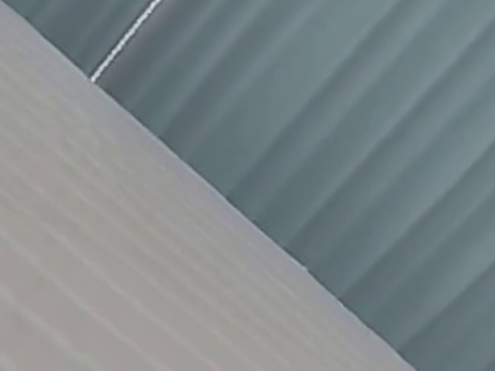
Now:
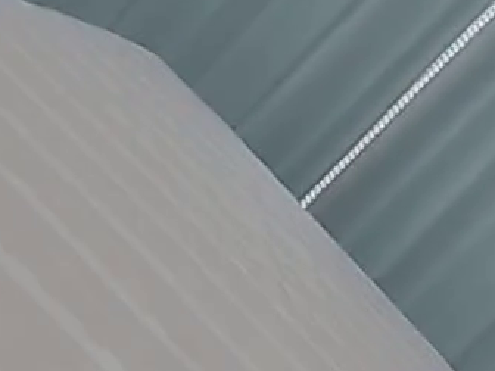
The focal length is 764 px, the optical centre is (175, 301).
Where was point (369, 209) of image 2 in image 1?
[150, 73]
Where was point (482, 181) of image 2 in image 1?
[245, 40]
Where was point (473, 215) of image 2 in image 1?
[240, 68]
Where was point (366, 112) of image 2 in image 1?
out of view
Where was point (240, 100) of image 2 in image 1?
out of view
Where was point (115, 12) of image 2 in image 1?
out of view
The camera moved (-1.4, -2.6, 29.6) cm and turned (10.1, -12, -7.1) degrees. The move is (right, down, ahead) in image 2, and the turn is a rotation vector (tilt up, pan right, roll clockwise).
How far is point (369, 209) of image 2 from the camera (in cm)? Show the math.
Same point in image 1: (150, 73)
Lens distortion: too large to triangulate
Depth ≈ 140.5 cm
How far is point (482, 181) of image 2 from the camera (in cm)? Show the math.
Same point in image 1: (245, 40)
Lens distortion: too large to triangulate
Depth ≈ 132.7 cm
